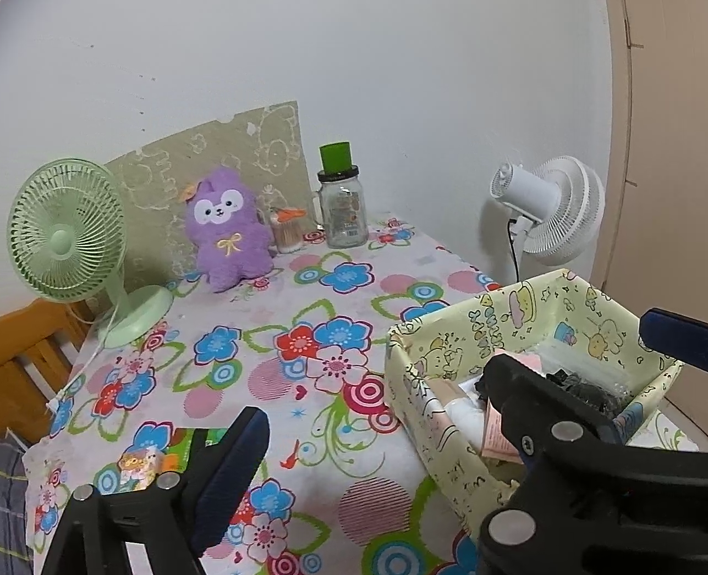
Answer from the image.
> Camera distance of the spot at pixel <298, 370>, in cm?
37.2 centimetres
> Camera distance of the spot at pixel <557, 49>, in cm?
69.1 centimetres
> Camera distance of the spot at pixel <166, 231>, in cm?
61.6 centimetres
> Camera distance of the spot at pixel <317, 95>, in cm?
60.9 centimetres
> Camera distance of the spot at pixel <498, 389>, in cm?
9.6 centimetres
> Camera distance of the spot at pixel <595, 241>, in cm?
108.8 centimetres
